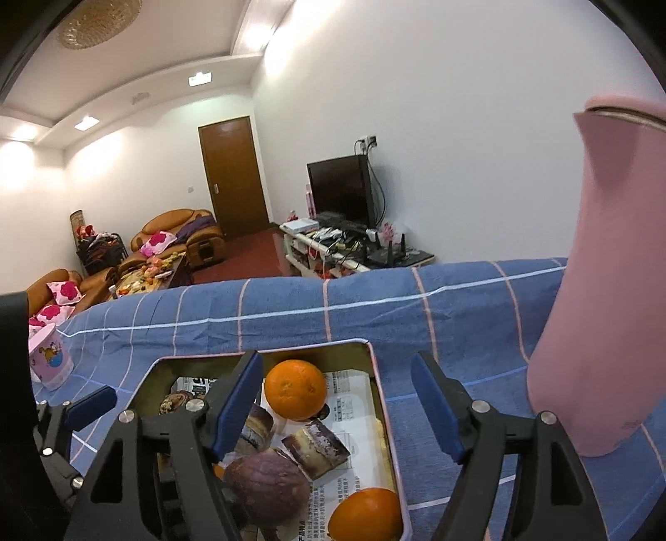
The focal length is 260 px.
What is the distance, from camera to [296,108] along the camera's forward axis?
2102 millimetres

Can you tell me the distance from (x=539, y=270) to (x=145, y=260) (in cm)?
354.6

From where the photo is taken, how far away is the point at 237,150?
3.627m

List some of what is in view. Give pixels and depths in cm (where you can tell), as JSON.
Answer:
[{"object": "purple fruit", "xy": [267, 487], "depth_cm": 9.2}, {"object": "tall pink container", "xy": [600, 291]}]

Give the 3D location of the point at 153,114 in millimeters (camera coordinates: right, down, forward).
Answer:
(-2987, -2823, 2655)

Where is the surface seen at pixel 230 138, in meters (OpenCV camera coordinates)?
(-1.750, -2.470, 3.482)

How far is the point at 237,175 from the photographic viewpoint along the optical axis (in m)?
3.775

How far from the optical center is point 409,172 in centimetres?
122.3

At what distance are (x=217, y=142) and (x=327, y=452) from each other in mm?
4538

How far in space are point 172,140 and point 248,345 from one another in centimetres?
448.6

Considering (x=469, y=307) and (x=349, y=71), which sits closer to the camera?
(x=469, y=307)

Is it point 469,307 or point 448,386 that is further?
point 469,307

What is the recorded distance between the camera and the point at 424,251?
4.371 ft

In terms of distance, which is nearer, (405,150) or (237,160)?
(405,150)

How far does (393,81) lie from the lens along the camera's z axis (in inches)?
39.87

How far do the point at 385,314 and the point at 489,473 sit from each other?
0.180 meters

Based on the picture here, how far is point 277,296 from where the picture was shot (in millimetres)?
249

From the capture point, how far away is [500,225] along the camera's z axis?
861 millimetres
